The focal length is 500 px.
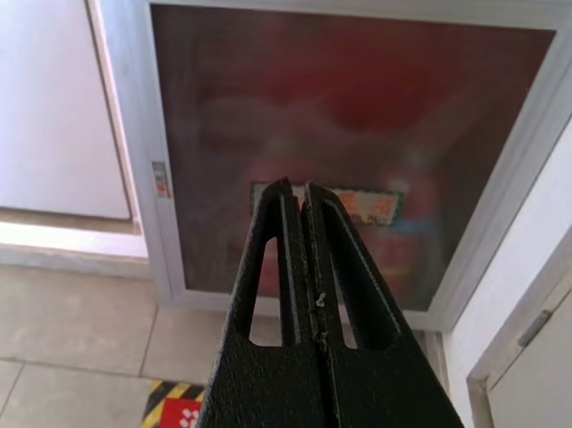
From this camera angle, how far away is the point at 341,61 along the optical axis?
73.8cm

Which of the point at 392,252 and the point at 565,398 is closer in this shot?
the point at 565,398

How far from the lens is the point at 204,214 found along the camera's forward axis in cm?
98.6

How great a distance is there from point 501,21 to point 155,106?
0.516m

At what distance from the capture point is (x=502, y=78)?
743 millimetres

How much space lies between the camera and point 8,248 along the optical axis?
4.585ft

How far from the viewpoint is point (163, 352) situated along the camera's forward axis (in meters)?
1.296

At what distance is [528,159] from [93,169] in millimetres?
931

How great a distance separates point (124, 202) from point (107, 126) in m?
0.239

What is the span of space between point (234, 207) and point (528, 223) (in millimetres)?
511

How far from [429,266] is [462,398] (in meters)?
0.291

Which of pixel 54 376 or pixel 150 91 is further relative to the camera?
pixel 54 376

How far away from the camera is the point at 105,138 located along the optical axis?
1.139 m

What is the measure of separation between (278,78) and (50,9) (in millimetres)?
495

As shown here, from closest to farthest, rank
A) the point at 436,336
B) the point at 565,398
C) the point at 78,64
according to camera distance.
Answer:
the point at 565,398, the point at 78,64, the point at 436,336

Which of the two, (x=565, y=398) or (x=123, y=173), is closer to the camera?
(x=565, y=398)

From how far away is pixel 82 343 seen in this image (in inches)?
50.84

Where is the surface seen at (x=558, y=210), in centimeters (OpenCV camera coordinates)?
(40.7, -0.6, 78.3)

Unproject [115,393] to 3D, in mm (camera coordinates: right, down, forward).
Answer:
(-412, 435, 1211)

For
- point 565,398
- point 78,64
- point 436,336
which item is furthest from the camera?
point 436,336

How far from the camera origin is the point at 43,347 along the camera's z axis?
127.4cm

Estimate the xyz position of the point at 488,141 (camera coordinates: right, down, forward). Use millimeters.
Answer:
(319, -114, 821)

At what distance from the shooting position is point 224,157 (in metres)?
0.880
